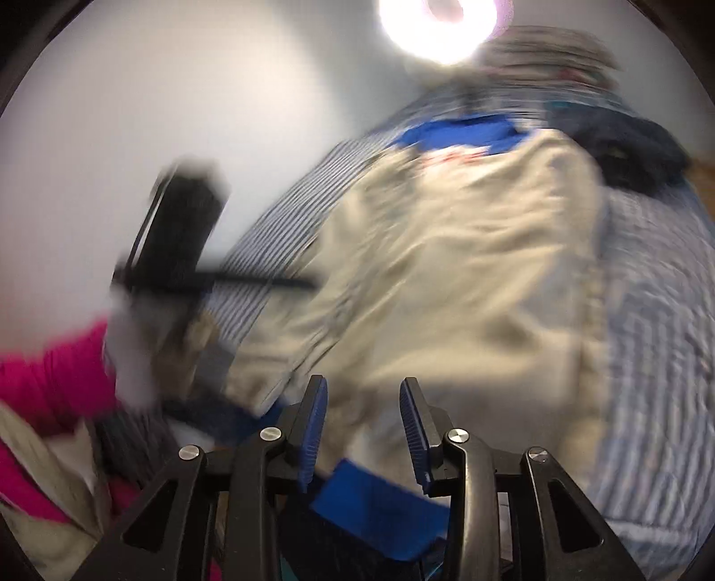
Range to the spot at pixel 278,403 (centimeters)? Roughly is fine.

Roughly 27 cm from the viewpoint.

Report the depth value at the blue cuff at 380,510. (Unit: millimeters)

Maybe 165 mm.

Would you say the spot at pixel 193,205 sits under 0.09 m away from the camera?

no

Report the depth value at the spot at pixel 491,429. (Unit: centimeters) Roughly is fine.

17 cm or so.

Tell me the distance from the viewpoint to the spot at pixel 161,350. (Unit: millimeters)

Maybe 227 mm.

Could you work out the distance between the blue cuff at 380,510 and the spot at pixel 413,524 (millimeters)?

Roughly 29 mm in a straight line.

